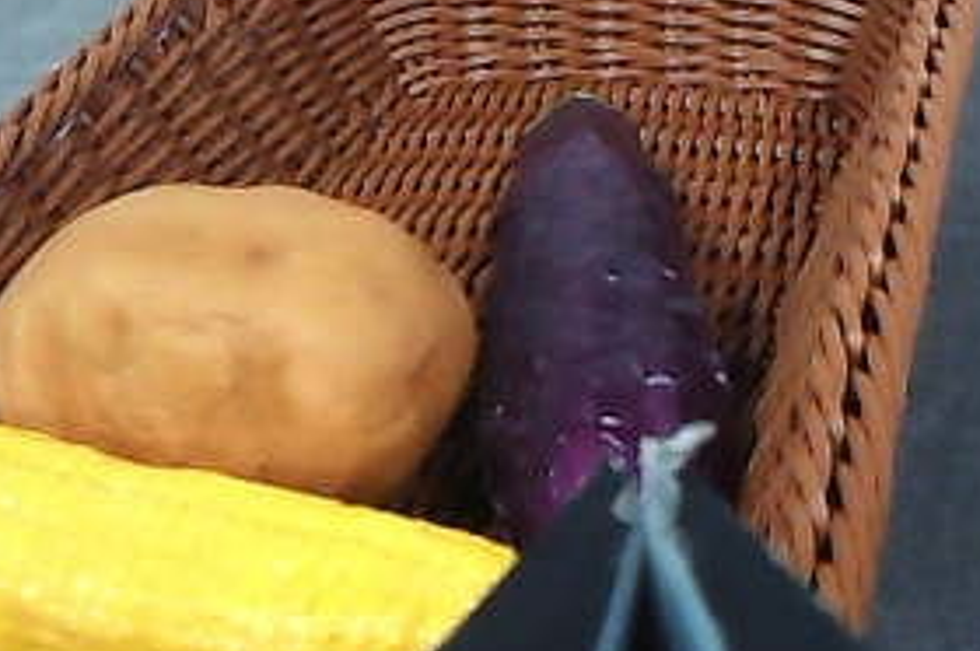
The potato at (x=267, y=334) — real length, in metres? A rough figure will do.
about 0.08 m

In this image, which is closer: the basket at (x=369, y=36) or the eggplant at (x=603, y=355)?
the eggplant

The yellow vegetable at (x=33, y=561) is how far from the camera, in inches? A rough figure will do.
about 9 in

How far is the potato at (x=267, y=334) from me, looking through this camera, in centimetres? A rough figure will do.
about 25 cm

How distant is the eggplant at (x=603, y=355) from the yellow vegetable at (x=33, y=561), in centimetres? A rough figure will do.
about 9 cm

